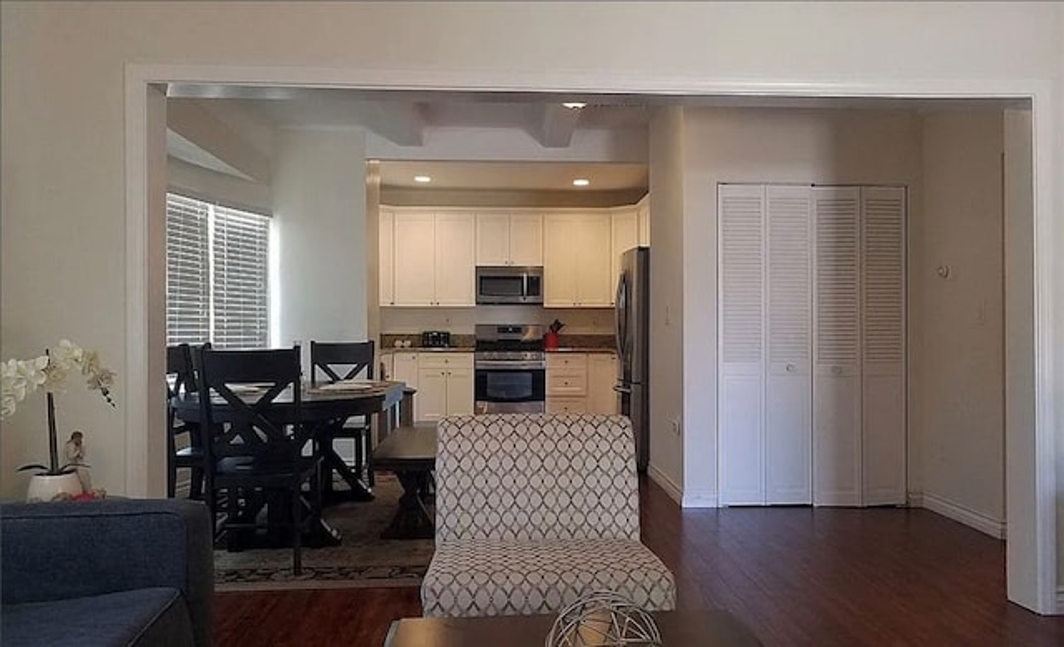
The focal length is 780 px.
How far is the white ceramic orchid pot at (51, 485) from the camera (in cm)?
230.3
